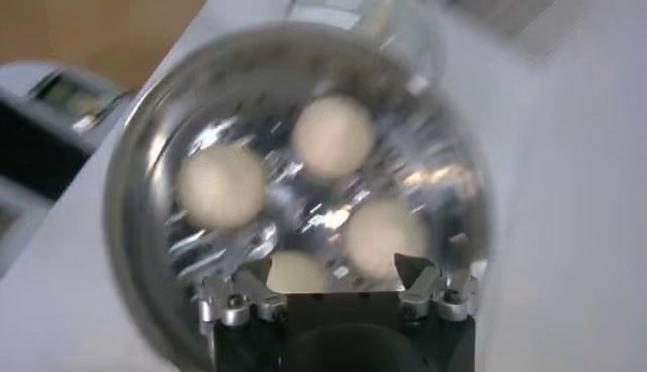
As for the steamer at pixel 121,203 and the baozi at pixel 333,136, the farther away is the baozi.
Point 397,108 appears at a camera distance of 13.4 inches.
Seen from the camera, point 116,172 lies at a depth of 9.0 inches.
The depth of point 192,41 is 19.7 inches.
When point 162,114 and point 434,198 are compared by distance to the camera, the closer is point 162,114.
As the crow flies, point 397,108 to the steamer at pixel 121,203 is 10.2 inches.
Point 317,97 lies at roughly 13.6 inches from the camera.
